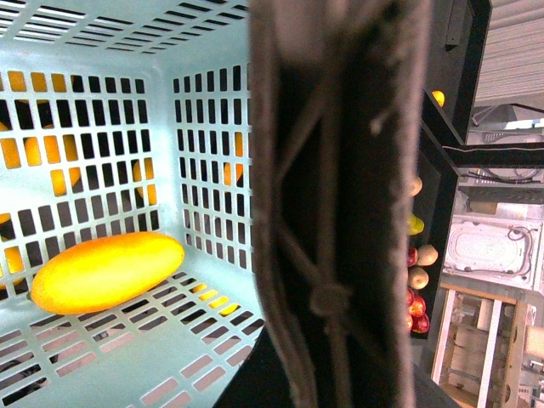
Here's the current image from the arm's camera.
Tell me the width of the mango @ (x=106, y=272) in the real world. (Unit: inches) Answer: about 2.3 inches
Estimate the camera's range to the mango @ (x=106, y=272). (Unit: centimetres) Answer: about 26.2 centimetres
